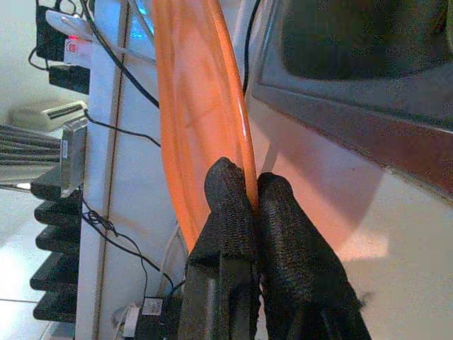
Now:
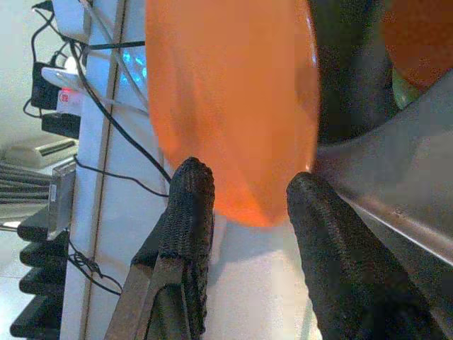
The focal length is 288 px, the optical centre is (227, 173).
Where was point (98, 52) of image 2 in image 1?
out of view
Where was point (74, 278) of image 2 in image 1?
[89, 237]
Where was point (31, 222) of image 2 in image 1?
[44, 179]
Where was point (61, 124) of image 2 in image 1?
[70, 77]
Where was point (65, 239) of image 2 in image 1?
[78, 197]
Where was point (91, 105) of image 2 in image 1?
[101, 56]
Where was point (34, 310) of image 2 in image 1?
[51, 267]
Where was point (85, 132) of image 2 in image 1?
[95, 85]
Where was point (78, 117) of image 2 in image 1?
[88, 70]
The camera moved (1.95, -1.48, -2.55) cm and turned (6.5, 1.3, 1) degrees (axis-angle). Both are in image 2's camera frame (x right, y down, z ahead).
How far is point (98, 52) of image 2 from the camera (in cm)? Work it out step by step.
Same point in image 1: out of view, so can't triangulate
Estimated depth ≈ 43.7 cm
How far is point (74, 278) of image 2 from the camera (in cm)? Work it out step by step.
Same point in image 1: (89, 237)
Lens distortion: small
Corrected for the turn = (89, 237) rotated by (-6.5, -1.3, -1) degrees = (78, 276)
Shift in x = 78 - 74 = 4 px, too small to triangulate
Estimated depth ≈ 52.4 cm
